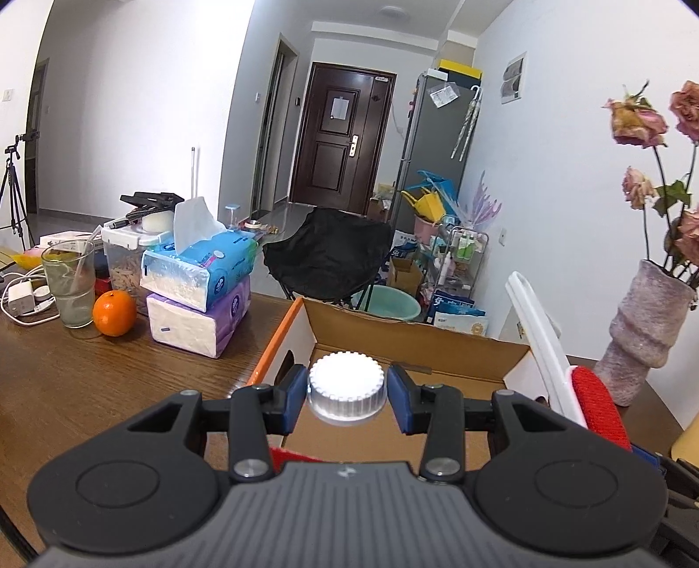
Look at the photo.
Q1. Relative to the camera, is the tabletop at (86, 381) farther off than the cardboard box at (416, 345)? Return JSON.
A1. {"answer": false}

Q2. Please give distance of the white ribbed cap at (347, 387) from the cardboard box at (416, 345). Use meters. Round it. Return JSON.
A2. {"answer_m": 0.3}

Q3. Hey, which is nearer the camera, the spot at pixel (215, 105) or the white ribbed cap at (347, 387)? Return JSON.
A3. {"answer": "white ribbed cap at (347, 387)"}

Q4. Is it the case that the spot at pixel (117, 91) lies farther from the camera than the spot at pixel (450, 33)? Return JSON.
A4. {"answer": false}

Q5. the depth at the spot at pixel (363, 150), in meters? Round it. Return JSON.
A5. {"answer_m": 4.4}

